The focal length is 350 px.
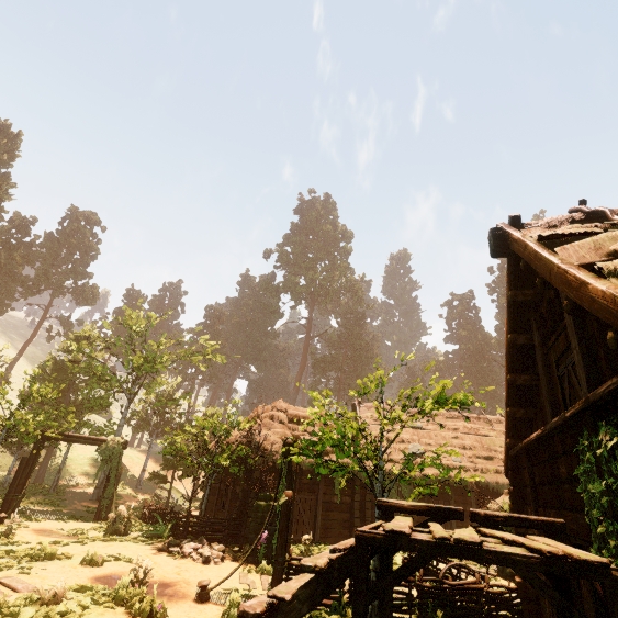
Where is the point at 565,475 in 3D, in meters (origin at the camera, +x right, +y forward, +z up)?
(3.88, 5.17, -2.52)

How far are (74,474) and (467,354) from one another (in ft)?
187

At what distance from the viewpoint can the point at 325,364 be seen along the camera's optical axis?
5802 centimetres

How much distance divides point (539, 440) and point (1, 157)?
5694 cm

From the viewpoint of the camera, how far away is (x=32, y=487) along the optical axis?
986 inches

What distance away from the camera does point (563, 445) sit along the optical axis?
17.0 feet

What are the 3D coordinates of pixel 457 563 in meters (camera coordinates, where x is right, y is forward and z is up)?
(3.55, 8.25, -6.09)

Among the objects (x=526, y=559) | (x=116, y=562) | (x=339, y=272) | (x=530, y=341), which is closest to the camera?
(x=526, y=559)

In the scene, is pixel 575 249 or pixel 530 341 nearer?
pixel 575 249

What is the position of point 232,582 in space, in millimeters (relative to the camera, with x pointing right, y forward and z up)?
(-2052, 9445, -7356)

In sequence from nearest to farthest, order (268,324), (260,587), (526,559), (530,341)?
(526,559) → (530,341) → (260,587) → (268,324)

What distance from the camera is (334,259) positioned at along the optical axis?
6166cm

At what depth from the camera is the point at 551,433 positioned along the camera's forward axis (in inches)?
215

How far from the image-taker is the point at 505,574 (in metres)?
12.6

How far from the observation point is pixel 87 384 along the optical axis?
32966 mm

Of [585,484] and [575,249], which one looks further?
[575,249]

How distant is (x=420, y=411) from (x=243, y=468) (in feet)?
32.3

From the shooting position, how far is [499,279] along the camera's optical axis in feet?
210

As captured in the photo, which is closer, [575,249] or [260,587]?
[575,249]

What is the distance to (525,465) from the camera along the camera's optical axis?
782 cm

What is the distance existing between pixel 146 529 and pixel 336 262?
166ft

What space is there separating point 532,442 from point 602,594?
383 cm

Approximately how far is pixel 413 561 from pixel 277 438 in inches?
557
